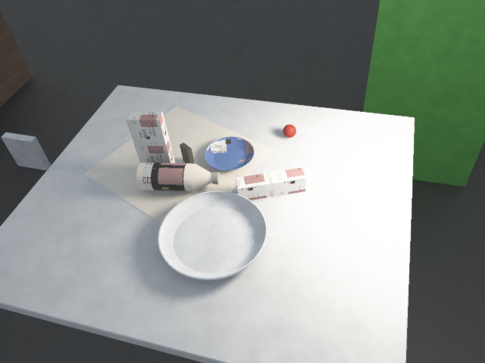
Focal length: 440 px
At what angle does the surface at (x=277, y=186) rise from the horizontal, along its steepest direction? 89 deg
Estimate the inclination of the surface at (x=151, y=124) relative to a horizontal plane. 89 deg
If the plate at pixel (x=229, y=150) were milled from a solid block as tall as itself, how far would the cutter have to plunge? 15 mm
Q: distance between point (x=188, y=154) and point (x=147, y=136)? 121 mm
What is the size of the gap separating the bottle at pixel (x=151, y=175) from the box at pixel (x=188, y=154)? 34 mm
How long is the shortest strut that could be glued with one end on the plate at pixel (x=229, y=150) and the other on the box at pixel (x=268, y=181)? 58 mm
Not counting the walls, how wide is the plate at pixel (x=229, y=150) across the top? 127 mm
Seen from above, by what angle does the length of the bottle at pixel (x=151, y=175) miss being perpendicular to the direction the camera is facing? 6 deg
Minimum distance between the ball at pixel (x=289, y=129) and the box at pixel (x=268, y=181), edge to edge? 155 mm
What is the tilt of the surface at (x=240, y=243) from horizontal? 0 deg
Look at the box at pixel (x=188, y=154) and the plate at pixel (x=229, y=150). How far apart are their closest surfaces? 28 mm
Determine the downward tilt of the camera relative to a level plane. 46 deg
